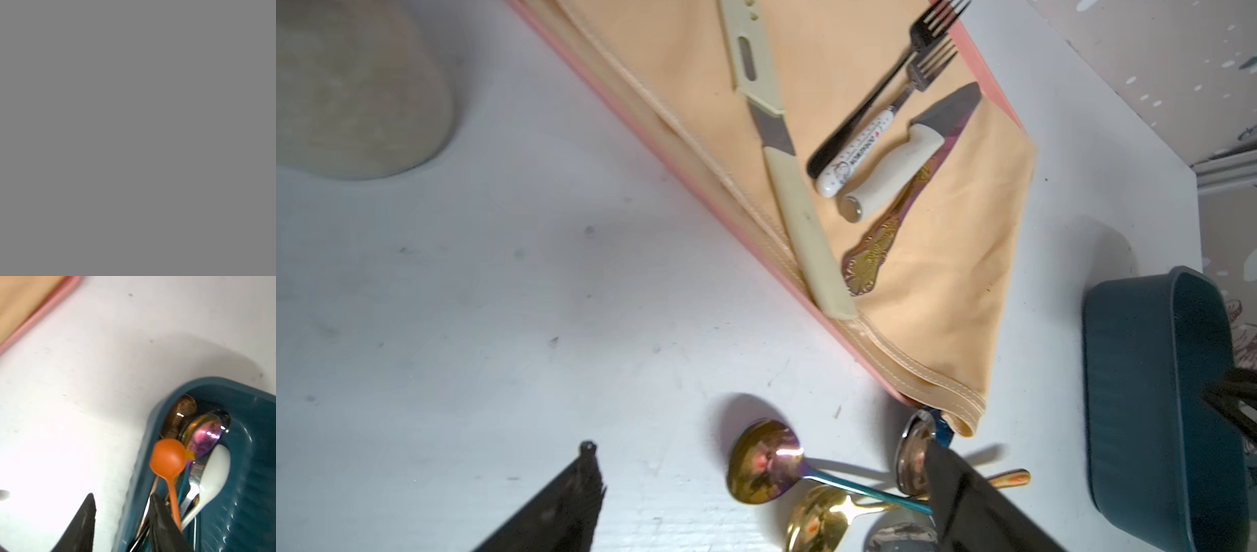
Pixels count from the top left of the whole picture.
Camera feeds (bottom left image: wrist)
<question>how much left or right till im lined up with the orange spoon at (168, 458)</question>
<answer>right: 4.8 centimeters</answer>
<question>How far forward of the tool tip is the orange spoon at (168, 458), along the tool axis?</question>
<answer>5.6 centimeters</answer>
